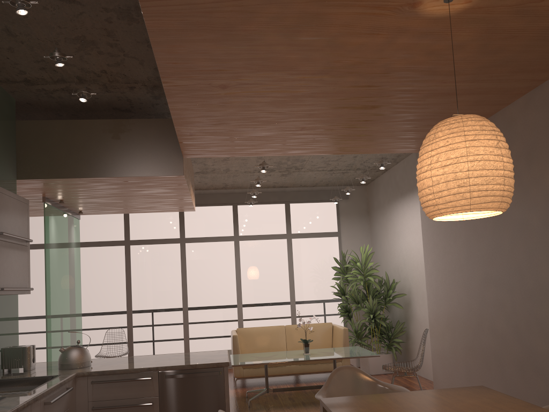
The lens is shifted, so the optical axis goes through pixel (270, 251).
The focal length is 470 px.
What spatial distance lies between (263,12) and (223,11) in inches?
7.5

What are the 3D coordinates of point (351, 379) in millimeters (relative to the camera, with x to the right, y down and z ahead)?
(603, 957, 3553)

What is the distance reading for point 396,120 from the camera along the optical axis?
3883 mm

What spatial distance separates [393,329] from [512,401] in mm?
5901

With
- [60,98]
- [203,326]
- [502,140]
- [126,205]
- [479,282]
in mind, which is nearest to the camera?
[502,140]

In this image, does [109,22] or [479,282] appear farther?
[479,282]

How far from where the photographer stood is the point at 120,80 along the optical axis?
13.9ft

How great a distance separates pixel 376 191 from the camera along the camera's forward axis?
891 cm

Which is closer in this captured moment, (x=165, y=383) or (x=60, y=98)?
(x=165, y=383)

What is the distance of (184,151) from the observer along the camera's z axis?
14.6 ft

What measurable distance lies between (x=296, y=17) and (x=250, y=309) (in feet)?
23.2

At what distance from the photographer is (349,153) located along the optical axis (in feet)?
15.7

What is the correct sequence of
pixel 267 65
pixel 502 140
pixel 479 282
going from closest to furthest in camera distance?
pixel 502 140 < pixel 267 65 < pixel 479 282

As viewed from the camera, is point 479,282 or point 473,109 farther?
point 479,282

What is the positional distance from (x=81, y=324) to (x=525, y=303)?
537 cm

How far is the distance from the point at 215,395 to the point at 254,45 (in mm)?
2617

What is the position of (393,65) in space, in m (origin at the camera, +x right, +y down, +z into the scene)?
(0.75, -1.14, 2.88)

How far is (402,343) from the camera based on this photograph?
793 cm

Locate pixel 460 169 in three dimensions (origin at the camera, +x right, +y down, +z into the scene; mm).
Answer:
(794, -346, 1981)

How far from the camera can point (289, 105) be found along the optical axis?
345cm

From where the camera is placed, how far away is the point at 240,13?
2255 mm

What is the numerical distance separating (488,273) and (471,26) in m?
2.23

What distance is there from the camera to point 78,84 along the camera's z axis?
14.0 feet
